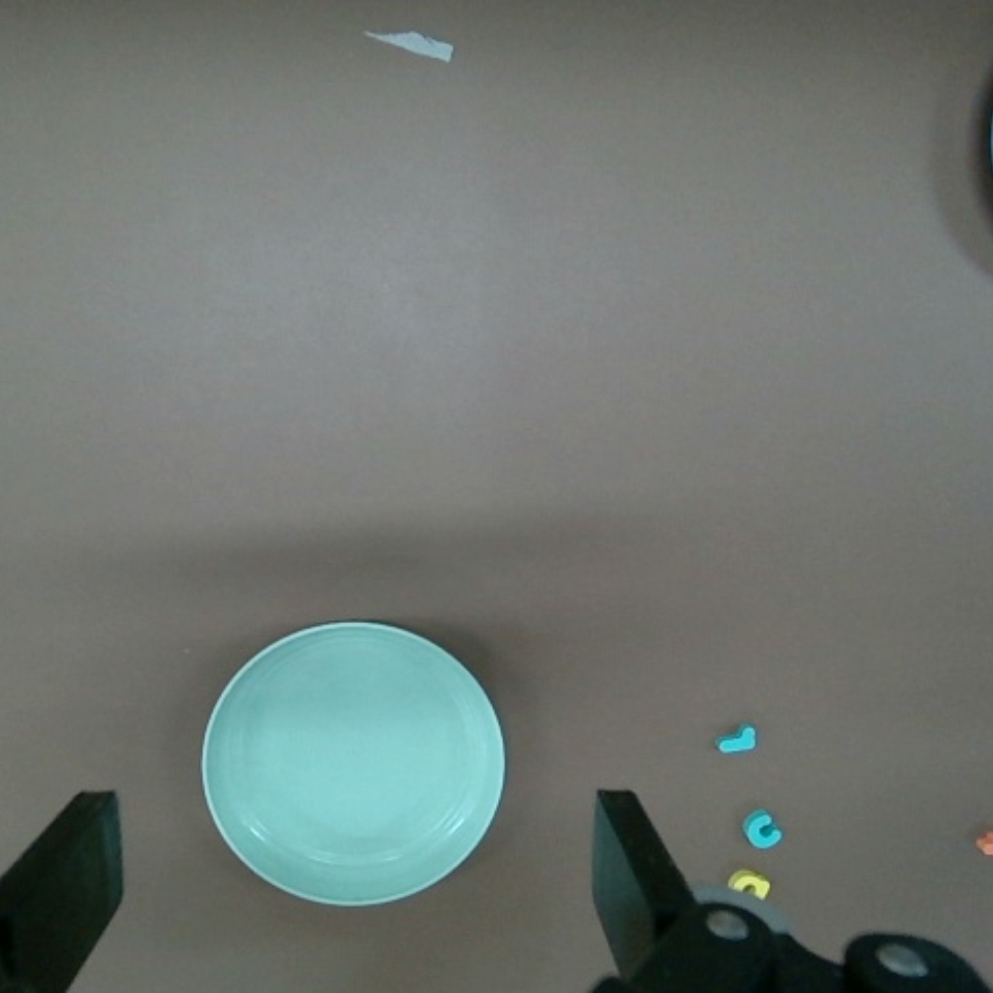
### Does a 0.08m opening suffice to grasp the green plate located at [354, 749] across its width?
No.

